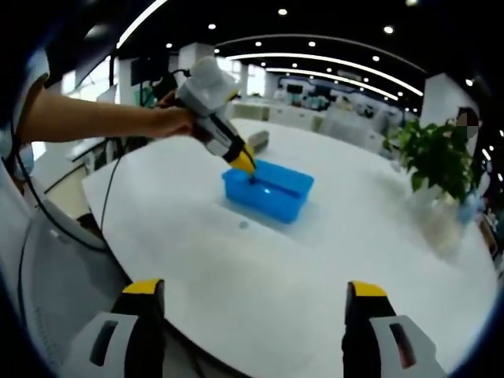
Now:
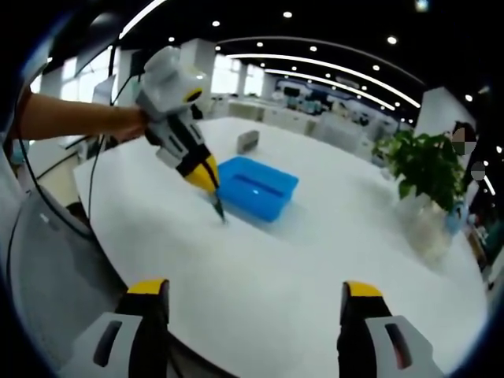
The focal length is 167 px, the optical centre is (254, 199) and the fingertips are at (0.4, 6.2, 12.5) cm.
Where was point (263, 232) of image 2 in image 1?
[279, 233]
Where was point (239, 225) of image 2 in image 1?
[256, 227]
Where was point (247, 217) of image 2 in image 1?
[264, 219]
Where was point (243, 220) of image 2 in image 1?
[259, 222]
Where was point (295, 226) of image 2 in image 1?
[313, 226]
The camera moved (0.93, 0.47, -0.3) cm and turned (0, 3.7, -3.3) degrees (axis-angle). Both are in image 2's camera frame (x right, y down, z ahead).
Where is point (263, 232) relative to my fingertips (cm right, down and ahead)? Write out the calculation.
Same point in image 1: (279, 233)
Lens distortion: small
With the camera's turn undone = (279, 233) rotated by (0, -3.7, 3.3) degrees = (266, 234)
Parallax in x = 266 − 263 = 3 px, too small to triangulate
Depth by eye ≈ 29.0 cm
Right of the camera = (x − centre x) × depth / focal length = (263 − 254) × 29.0 / 167 = 1.6 cm
Down from the camera = (y − centre y) × depth / focal length = (232 − 199) × 29.0 / 167 = 5.7 cm
Offset = (right, down, depth) − fingertips = (1.6, 5.7, 29.0) − (0.4, 6.2, 12.5) = (1.2, -0.5, 16.5) cm
Is that point where the fingertips would close? no
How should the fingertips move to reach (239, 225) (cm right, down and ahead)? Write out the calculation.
Same point in image 1: (256, 227)
Lens distortion: small
With the camera's turn undone = (256, 227) rotated by (0, -3.7, 3.3) degrees = (244, 227)
Parallax in x = 244 − 239 = 5 px, too small to triangulate
Depth by eye ≈ 29.5 cm
Right of the camera = (x − centre x) × depth / focal length = (239 − 254) × 29.5 / 167 = -2.6 cm
Down from the camera = (y − centre y) × depth / focal length = (225 − 199) × 29.5 / 167 = 4.6 cm
Offset = (right, down, depth) − fingertips = (-2.6, 4.6, 29.5) − (0.4, 6.2, 12.5) = (-3.0, -1.6, 17.0) cm
Is that point where the fingertips would close? no
